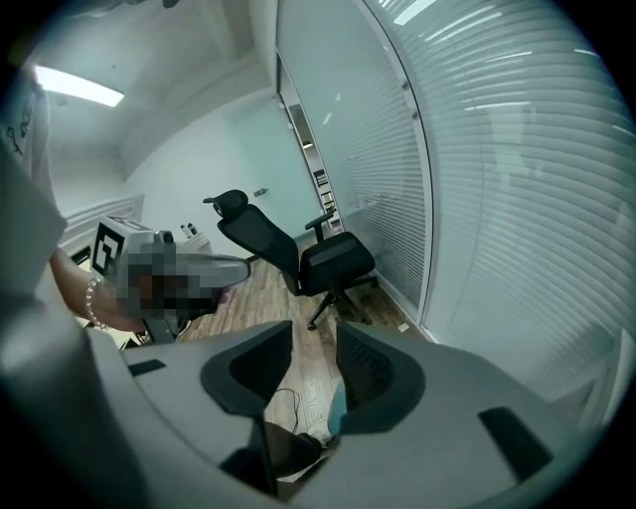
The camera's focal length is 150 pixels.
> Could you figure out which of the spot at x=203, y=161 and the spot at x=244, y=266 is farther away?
the spot at x=203, y=161
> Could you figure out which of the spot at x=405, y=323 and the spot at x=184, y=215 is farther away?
the spot at x=184, y=215
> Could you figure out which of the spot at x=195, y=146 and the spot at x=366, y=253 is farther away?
the spot at x=195, y=146
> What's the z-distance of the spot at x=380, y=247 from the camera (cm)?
100.4 cm
